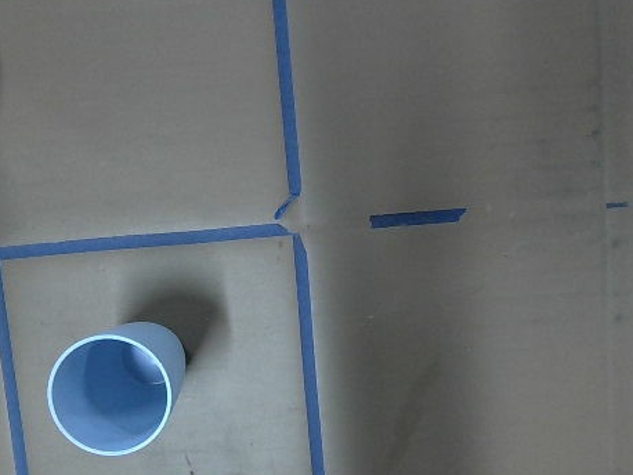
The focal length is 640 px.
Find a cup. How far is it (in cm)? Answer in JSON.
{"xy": [112, 385], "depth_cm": 48.6}
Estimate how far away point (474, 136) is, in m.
0.487
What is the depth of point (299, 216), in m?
0.495
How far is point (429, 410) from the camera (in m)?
0.513
